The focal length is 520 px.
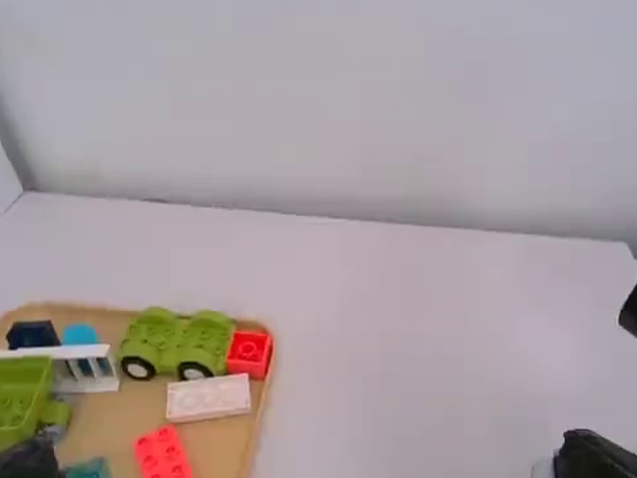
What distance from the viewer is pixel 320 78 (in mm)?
524

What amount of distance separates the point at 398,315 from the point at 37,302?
13.52 inches

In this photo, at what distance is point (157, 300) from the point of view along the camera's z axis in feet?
1.61

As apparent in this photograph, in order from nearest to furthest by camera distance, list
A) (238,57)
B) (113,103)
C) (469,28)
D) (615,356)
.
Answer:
1. (615,356)
2. (469,28)
3. (238,57)
4. (113,103)

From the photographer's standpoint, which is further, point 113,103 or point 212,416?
point 113,103

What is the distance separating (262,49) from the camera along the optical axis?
517mm

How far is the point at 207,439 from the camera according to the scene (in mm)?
373

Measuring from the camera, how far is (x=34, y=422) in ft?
1.18

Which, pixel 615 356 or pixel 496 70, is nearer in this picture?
pixel 615 356

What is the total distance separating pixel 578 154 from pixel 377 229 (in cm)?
21.4

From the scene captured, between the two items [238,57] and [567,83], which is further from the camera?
[238,57]

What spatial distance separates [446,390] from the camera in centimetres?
40.4

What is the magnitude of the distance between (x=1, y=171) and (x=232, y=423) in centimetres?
45.0

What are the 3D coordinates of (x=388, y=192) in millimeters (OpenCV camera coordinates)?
(79, -51, 589)

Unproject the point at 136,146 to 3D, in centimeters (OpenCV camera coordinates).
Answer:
(-21.7, -10.9, 61.4)

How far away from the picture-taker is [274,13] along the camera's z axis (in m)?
0.49

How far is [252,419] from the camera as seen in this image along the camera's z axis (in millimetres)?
386

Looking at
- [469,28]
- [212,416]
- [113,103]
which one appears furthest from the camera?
[113,103]

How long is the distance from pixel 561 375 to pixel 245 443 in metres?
0.26

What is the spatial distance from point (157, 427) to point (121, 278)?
0.612ft

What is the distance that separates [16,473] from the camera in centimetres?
7.7

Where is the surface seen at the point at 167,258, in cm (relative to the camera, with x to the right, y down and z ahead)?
(-15.9, 2.1, 53.9)

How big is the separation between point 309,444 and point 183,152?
377mm
